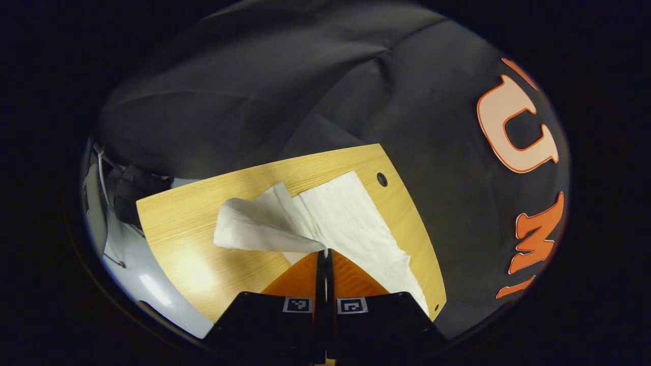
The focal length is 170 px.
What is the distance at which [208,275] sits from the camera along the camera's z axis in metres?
0.164

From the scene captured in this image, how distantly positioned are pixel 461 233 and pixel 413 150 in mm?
399

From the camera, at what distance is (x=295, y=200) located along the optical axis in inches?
12.16

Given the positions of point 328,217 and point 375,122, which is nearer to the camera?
point 328,217

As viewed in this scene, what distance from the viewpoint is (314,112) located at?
1.865ft

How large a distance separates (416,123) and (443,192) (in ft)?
0.932

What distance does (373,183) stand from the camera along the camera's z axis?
18.68 inches

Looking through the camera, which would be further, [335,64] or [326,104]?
[326,104]

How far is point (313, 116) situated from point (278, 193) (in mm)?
441

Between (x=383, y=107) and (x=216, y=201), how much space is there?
549 mm

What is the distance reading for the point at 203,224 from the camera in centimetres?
19.6

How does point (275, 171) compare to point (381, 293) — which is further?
point (275, 171)

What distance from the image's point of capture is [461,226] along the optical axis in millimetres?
423

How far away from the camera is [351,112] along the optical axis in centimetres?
52.6

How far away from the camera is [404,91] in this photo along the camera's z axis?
1.258 ft

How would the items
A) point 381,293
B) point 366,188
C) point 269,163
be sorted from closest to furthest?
1. point 381,293
2. point 269,163
3. point 366,188

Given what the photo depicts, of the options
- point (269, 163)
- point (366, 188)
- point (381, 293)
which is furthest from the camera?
point (366, 188)

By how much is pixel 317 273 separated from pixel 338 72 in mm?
570

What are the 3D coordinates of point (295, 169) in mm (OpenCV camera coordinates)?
(-64, -41, 341)

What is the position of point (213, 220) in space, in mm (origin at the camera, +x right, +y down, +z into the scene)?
(-178, 62, 209)

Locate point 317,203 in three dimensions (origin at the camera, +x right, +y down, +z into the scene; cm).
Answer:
(-1.8, 4.0, 33.5)

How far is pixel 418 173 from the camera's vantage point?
0.512 metres

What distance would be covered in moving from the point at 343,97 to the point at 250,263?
0.594 m
